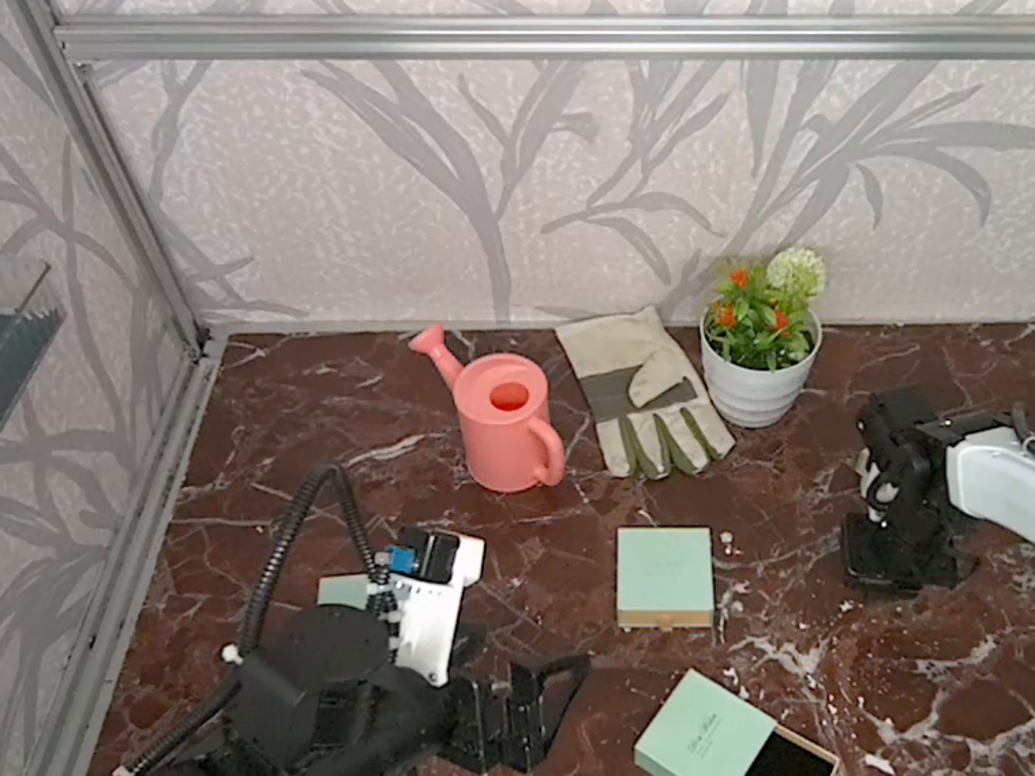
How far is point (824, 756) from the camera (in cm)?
86.7
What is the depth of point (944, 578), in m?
0.90
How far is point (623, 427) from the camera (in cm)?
112.3
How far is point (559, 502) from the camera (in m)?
1.07
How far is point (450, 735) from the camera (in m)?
0.62
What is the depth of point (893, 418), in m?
0.84
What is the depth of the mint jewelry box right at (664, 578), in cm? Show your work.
Physical size ≈ 9.8 cm
Edges: (614, 578), (715, 578)
Size in the image = 715 − 614 = 101 px
Focal length ≈ 1000 px
Depth = focal length × physical size ÷ size in the image = 1000 × 9.8 ÷ 101 = 97.0 cm
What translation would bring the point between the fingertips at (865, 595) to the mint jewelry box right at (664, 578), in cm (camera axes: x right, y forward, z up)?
-19.9, -1.6, 1.9
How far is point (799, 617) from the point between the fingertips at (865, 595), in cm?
6.9
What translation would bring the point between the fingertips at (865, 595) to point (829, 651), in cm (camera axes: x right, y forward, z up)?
-4.1, -2.9, -4.9
